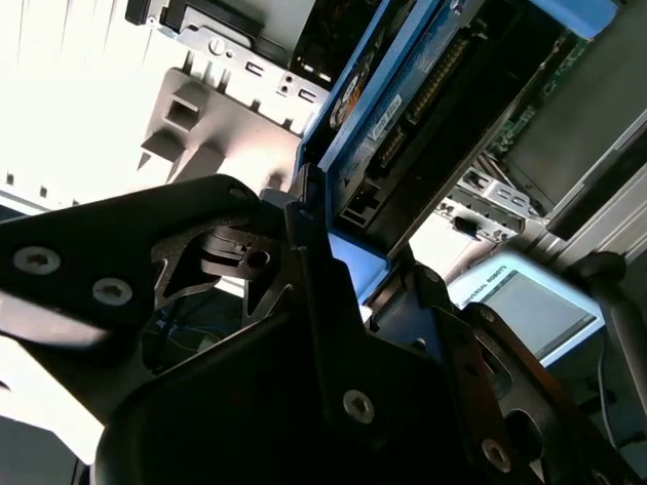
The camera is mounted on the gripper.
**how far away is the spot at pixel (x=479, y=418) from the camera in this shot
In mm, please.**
I'd estimate 80 millimetres.

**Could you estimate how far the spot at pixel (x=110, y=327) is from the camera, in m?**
0.064 metres or so.

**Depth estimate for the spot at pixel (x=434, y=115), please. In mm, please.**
I'd estimate 118 millimetres.

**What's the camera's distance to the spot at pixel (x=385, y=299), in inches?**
5.2 inches or so.

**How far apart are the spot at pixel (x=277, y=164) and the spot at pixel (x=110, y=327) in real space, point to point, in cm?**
It's about 42.4 centimetres.

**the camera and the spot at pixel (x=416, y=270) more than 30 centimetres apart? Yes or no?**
no

